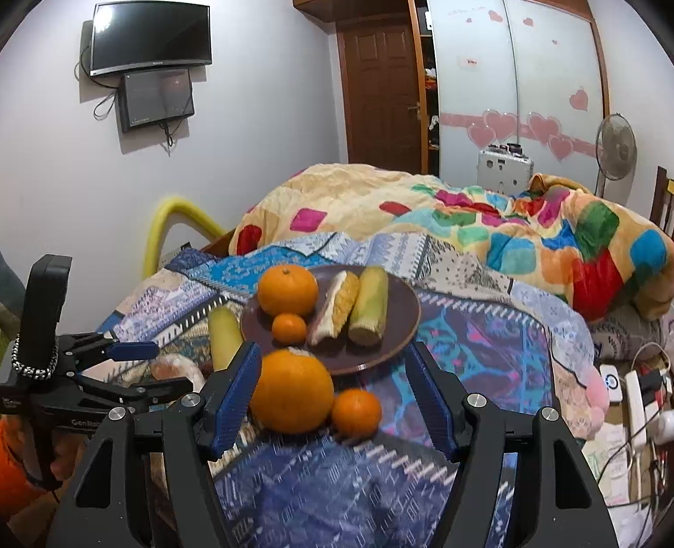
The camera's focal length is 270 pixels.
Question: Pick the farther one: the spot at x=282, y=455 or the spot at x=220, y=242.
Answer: spot at x=220, y=242

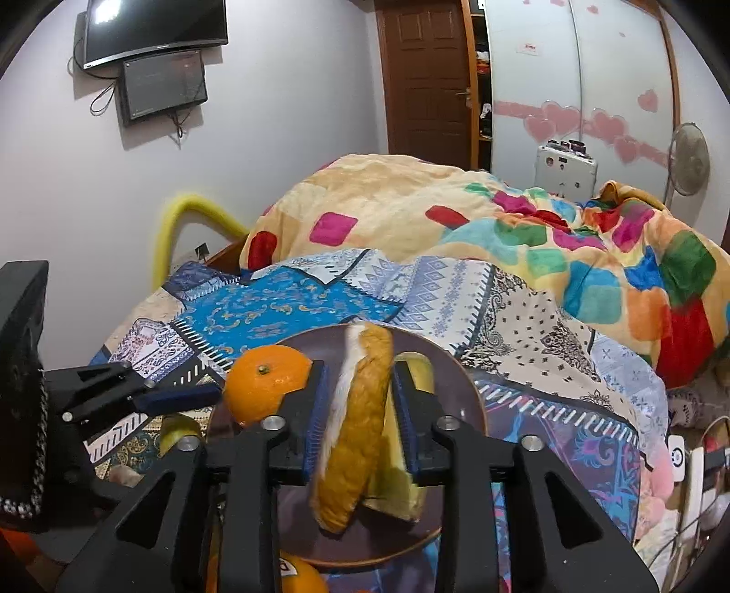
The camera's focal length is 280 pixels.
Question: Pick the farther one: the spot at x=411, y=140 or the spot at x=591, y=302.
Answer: spot at x=411, y=140

